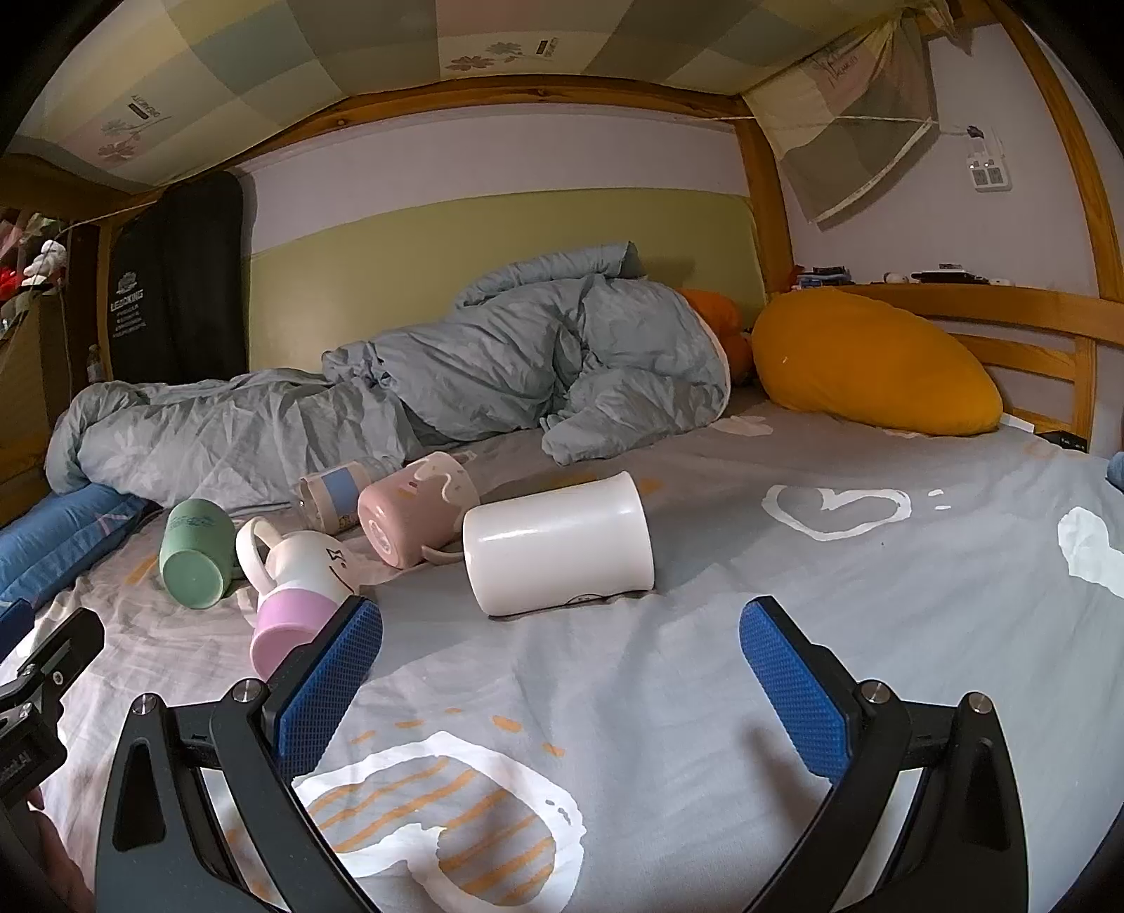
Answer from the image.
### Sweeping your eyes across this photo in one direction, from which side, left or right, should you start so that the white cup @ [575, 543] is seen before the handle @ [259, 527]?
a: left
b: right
b: right

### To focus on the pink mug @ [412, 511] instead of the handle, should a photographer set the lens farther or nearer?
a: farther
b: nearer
a: farther

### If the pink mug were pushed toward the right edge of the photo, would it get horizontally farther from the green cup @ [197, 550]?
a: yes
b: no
a: yes

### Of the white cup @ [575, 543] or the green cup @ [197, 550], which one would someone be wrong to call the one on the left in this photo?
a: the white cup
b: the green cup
a: the white cup

